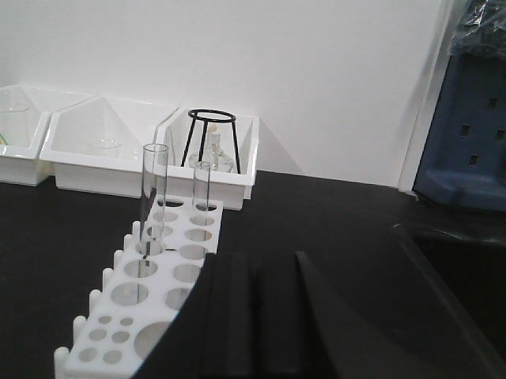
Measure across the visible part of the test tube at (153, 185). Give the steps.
True size ~ 8.6 cm
Endpoints: (150, 254), (156, 143)
Apparent size = sqrt((156 - 150)**2 + (254 - 143)**2) = 111 px
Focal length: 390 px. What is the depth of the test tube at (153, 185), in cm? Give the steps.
Distance = focal length * true size / apparent size = 390 * 8.6 / 111 = 30.2 cm
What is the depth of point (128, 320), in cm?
23.5
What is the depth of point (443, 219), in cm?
69.0
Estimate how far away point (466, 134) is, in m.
0.76
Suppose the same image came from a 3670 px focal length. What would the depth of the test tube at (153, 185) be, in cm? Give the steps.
Distance = focal length * true size / apparent size = 3670 * 8.6 / 111 = 284.3 cm
